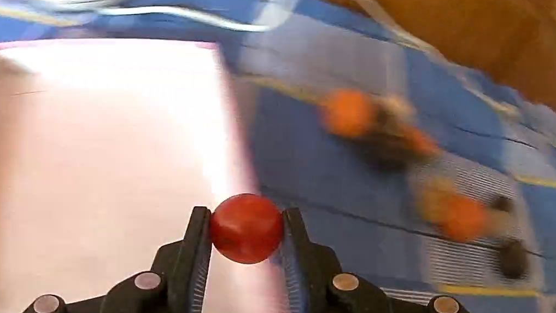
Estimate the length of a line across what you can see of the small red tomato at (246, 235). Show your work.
Physical size ≈ 2.5 cm
Edges: (246, 193), (246, 264)
Size in pixels = 264 - 193 = 71 px
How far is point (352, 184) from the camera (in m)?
0.248
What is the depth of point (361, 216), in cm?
23.0
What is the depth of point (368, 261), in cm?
20.6
